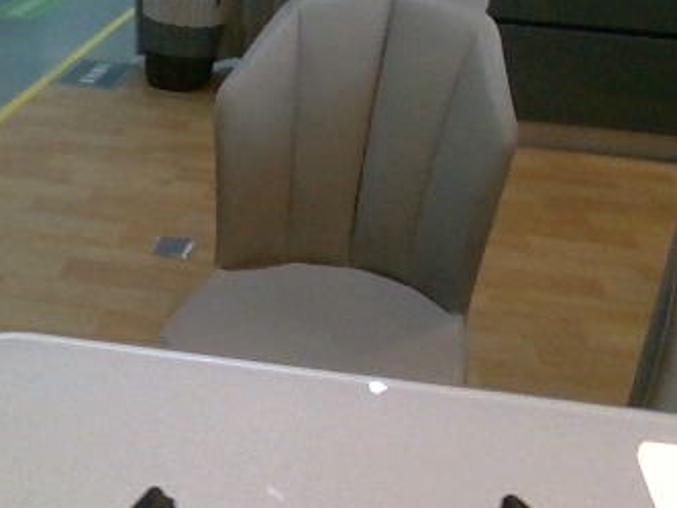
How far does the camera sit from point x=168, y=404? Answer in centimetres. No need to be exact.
About 63 centimetres.

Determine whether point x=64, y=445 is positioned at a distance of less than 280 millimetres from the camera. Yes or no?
no

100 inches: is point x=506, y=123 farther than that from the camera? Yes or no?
no

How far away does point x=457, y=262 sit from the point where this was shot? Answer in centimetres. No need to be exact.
About 134 centimetres.

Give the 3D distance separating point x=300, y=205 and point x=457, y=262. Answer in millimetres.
Straight line: 299 millimetres.

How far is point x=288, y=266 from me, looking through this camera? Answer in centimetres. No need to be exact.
That's 147 centimetres.

